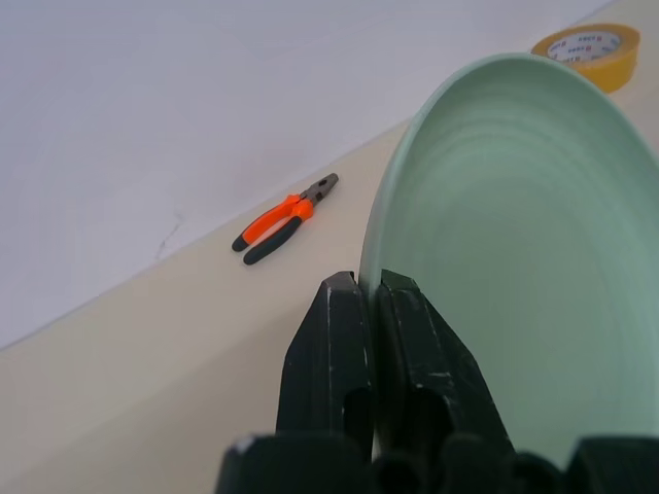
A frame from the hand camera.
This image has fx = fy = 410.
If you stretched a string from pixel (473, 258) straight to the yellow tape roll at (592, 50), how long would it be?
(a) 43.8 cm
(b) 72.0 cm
a
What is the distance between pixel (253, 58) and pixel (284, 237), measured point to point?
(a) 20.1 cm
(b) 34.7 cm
a
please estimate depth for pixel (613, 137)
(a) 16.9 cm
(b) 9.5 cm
a
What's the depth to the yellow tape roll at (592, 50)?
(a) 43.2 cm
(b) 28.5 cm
a
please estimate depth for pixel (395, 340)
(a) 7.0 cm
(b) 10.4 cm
a
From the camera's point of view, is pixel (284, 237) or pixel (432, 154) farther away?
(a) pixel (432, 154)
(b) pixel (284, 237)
b
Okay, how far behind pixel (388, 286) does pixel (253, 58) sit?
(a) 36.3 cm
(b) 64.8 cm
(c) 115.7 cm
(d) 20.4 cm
a
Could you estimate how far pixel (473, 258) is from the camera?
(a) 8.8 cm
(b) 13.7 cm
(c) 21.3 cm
b
